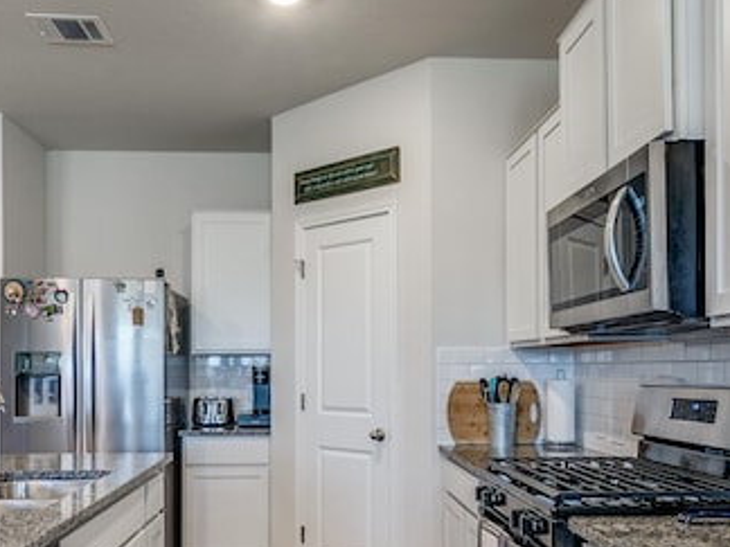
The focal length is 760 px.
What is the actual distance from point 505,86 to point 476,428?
61.7 inches

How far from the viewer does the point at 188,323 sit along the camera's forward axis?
466 cm

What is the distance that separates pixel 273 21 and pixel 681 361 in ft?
6.70

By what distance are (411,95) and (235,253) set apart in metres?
1.53

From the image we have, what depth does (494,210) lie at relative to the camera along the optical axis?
3519 millimetres

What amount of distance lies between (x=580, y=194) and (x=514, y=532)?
38.5 inches

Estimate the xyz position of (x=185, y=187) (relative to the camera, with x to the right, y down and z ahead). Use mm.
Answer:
(-1172, -545, 5077)

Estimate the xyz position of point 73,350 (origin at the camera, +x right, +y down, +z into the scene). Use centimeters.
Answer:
(-156, 42, 405)

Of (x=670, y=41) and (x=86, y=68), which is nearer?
(x=670, y=41)

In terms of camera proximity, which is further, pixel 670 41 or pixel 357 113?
pixel 357 113

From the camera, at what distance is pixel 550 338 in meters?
2.86

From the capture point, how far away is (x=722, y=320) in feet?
5.41

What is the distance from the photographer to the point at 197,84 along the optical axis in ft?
12.7

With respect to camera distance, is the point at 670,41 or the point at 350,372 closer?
the point at 670,41

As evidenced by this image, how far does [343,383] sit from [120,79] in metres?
1.83

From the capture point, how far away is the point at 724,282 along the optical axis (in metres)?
1.62

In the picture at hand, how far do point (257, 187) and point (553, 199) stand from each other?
2801 millimetres

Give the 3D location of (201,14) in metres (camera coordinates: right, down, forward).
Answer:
(-0.65, -1.01, 3.14)

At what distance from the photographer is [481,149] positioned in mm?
3555

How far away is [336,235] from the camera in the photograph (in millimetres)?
3882

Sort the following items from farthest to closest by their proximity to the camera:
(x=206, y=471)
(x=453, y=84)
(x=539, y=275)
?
(x=206, y=471), (x=453, y=84), (x=539, y=275)

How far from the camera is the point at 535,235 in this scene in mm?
3059

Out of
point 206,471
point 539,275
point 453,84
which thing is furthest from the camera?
point 206,471
